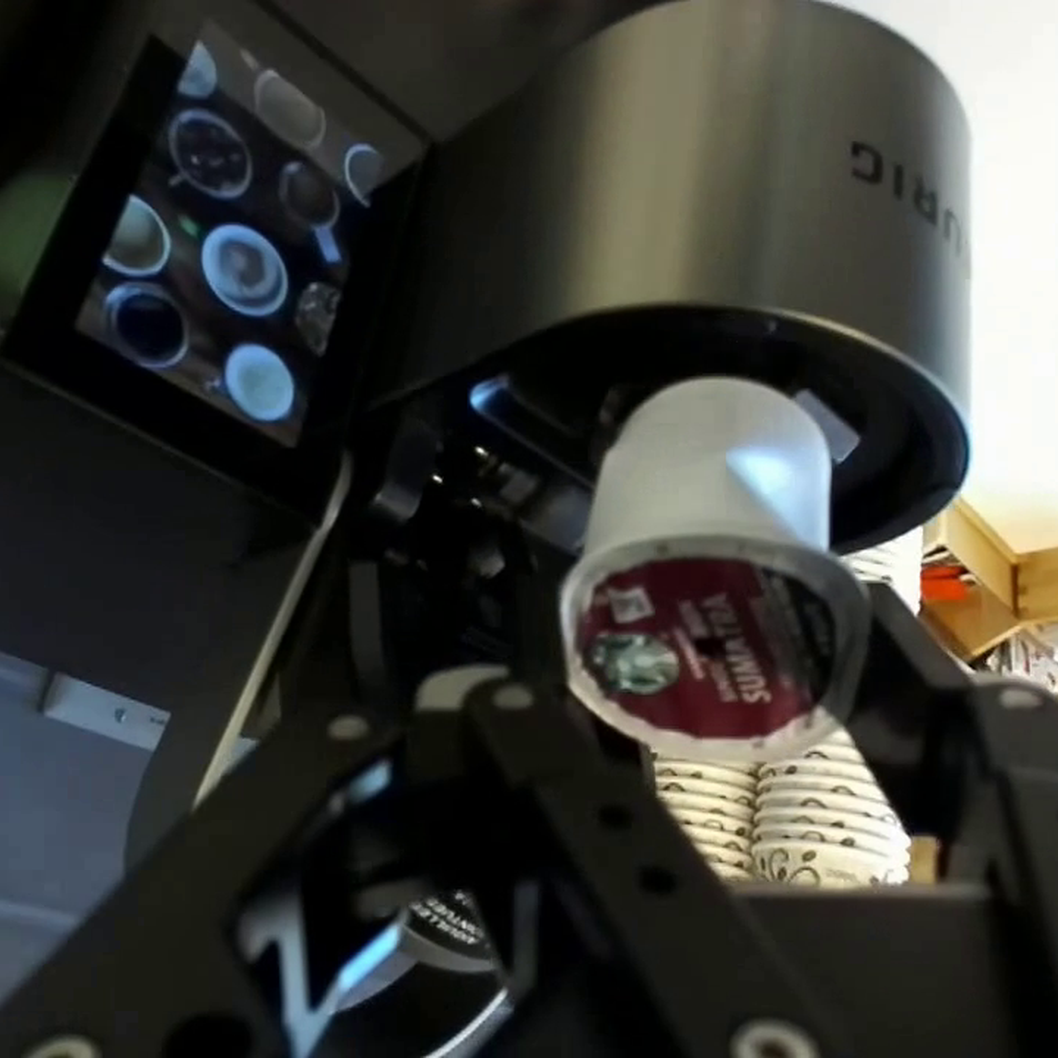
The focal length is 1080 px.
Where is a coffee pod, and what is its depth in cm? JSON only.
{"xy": [704, 485], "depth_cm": 16.1}
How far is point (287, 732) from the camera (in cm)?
11.6
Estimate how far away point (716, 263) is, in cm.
21.2
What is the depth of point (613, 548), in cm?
15.8
